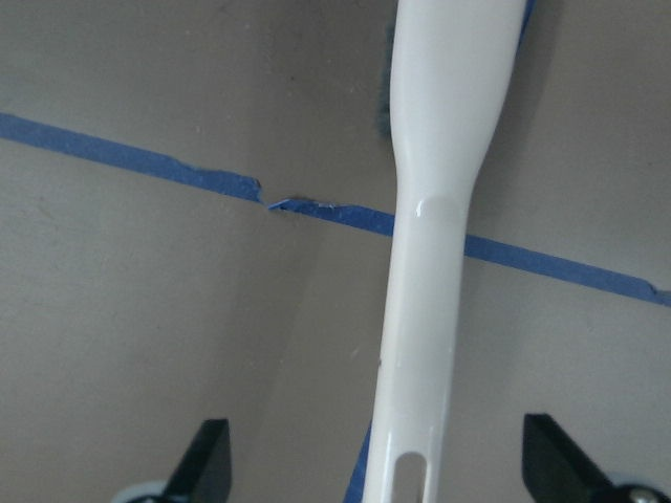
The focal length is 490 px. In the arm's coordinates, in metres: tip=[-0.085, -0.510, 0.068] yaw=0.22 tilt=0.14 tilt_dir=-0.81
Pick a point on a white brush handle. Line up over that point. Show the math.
White brush handle: pixel (455, 46)
Where the gripper would land: (353, 342)
Gap right in the image ≈ 0.030 m
Gap up in the image ≈ 0.121 m
Image right, in the arm's axes = (cos(yaw), sin(yaw)) = (cos(0.22), sin(0.22)) = (0.976, 0.218)
Image up, in the arm's axes = (-sin(yaw), cos(yaw)) = (-0.218, 0.976)
Move = gap right × image right + gap up × image up = 0.030 × (0.976, 0.218) + 0.121 × (-0.218, 0.976) = (0.003, 0.125) m
New position = tip + move = (-0.085, -0.510) + (0.003, 0.125) = (-0.082, -0.385) m
Length of the move = √(0.003² + 0.125²) = 0.125 m
Already lined up (within 0.02 m)? 0.125 ≥ 0.02, so no
